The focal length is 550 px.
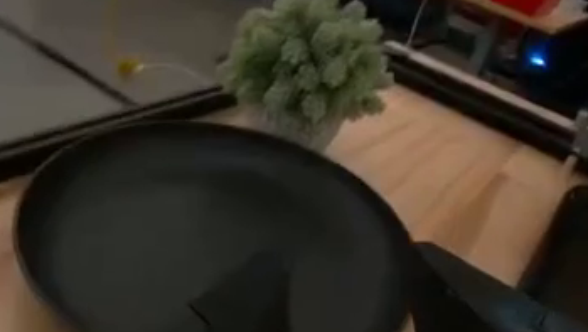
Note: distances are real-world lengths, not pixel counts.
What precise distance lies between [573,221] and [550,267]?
0.372 ft

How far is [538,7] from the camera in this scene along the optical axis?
2192mm

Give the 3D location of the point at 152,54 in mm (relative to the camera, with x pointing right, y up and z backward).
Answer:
(-778, 611, -3027)

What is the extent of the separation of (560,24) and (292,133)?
210.3 centimetres

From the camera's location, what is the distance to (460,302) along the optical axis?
7.9 cm

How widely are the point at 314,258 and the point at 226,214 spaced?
0.073 meters

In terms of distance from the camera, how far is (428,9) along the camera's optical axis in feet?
10.635

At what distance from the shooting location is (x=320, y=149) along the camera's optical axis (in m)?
0.530

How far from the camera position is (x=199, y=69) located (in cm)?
297.7

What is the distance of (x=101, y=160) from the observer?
15.41 inches

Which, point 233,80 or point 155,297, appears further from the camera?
point 233,80

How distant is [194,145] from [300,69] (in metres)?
0.106

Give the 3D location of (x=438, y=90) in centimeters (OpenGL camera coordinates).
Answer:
(21.0, 11.0, -78.7)

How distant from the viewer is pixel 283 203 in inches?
17.16

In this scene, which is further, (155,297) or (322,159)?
(322,159)

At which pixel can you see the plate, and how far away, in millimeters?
(203, 246), 374 millimeters

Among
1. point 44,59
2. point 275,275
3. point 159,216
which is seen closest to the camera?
point 275,275

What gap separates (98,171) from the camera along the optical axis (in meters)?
0.386
